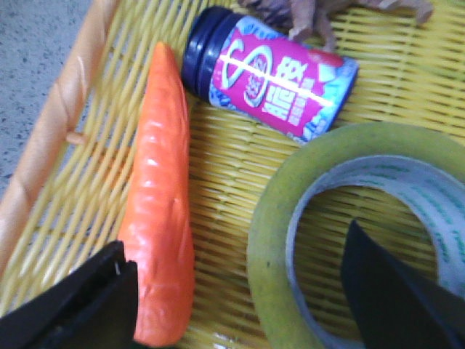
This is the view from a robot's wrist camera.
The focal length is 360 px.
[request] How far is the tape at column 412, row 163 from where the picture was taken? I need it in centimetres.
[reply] Around 14.8 cm.
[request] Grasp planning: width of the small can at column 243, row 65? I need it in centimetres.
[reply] Somewhere near 4.1 cm.
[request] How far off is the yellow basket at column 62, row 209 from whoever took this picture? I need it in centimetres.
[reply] Maybe 16.1 cm.
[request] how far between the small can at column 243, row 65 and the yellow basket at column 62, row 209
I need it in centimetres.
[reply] Straight line: 10.6 cm.
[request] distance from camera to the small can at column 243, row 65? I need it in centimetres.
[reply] The depth is 17.2 cm.
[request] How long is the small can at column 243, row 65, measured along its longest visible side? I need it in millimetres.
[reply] Roughly 81 mm at its longest.
